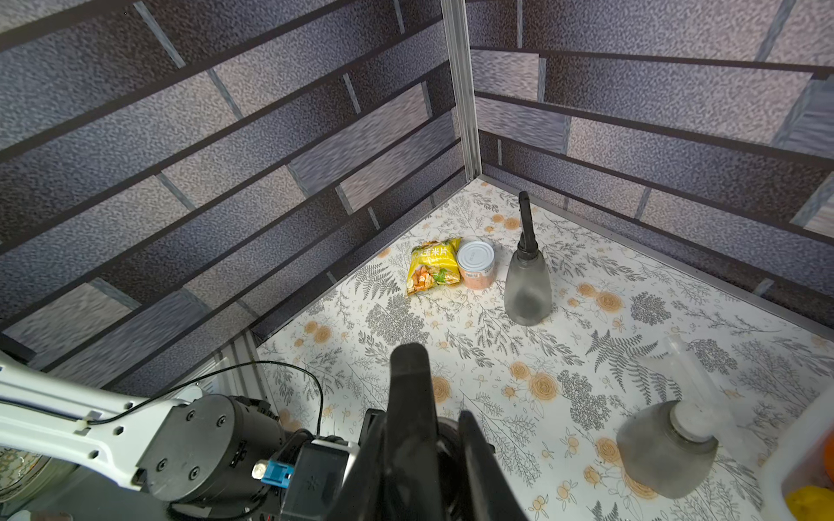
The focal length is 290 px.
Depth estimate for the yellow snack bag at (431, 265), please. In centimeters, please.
62.0 cm
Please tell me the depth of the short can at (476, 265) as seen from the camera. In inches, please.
22.5 in
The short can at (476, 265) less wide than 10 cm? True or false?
True
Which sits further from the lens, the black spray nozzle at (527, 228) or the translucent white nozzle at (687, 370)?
The black spray nozzle
